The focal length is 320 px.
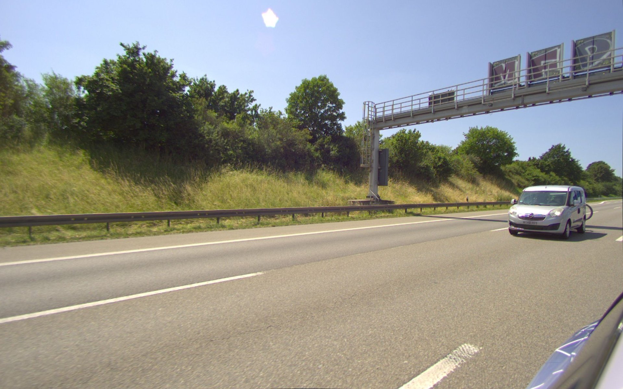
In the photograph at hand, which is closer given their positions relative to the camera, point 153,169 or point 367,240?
point 367,240

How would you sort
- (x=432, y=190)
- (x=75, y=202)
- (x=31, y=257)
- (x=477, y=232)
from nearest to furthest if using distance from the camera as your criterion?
(x=31, y=257) < (x=477, y=232) < (x=75, y=202) < (x=432, y=190)

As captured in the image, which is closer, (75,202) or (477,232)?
(477,232)

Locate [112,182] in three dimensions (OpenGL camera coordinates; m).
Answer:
(-9.67, 0.41, -16.01)

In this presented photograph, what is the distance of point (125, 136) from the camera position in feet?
68.2

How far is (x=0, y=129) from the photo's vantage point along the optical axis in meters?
15.8

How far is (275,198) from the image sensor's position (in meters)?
20.5

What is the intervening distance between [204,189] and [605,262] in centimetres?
1684

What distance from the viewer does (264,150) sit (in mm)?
24111

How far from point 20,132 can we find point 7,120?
0.85 m

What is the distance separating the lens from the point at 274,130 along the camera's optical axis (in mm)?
24863

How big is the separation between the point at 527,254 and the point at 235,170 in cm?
1744

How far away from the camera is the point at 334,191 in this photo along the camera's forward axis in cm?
2447

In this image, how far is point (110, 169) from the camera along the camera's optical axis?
55.9 ft

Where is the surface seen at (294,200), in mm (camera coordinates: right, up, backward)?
(-843, -622, -20541)

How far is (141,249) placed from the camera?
815 centimetres

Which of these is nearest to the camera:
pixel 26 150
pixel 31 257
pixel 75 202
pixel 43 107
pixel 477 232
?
pixel 31 257

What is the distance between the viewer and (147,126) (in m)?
20.1

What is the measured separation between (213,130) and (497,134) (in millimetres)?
47760

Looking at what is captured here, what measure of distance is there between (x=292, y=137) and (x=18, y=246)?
774 inches

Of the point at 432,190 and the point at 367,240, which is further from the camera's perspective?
the point at 432,190

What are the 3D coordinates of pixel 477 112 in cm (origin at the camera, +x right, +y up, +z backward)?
(1013, 445, -1914)

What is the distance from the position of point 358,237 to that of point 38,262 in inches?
322
